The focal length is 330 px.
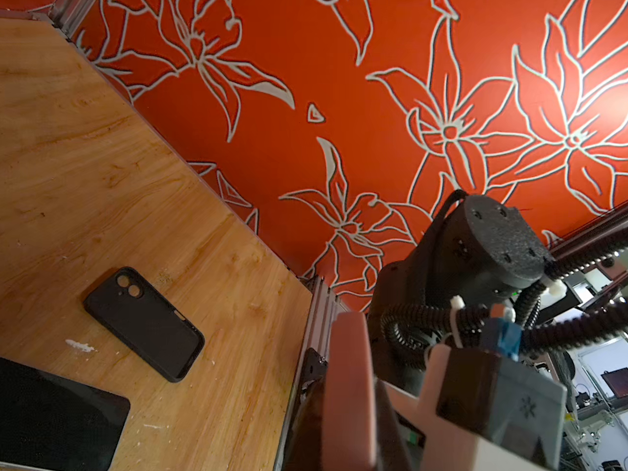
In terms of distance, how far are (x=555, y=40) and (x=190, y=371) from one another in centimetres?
79.0

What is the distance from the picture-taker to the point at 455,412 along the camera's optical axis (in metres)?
0.116

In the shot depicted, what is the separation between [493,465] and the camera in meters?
0.101

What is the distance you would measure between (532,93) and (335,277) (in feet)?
1.923

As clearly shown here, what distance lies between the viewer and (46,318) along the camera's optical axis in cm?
38.2

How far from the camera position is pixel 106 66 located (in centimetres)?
69.9

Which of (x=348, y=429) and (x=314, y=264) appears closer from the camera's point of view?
(x=348, y=429)

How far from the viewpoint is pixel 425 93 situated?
625mm

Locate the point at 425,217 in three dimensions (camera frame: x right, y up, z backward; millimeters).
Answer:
(263, 43, -753)

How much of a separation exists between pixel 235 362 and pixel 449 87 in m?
0.603

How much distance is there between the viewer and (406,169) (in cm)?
70.5

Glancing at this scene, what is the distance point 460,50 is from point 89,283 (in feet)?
2.246

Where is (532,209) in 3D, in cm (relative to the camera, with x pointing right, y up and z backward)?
(49.3, 5.5, -70.4)

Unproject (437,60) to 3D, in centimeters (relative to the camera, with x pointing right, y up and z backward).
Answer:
(23.8, 31.5, -59.4)

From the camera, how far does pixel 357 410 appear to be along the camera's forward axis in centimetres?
6.7

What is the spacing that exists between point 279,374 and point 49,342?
1.089ft

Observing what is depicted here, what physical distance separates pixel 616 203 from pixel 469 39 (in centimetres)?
47.5

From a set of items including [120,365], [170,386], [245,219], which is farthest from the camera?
[245,219]

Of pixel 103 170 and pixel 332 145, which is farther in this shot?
pixel 332 145

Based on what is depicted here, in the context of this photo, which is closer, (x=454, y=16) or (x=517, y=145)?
(x=454, y=16)

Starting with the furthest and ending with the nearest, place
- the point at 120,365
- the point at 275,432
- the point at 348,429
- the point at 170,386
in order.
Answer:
the point at 275,432
the point at 170,386
the point at 120,365
the point at 348,429

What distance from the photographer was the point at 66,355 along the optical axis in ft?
1.246

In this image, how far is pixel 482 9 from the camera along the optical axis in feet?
1.778
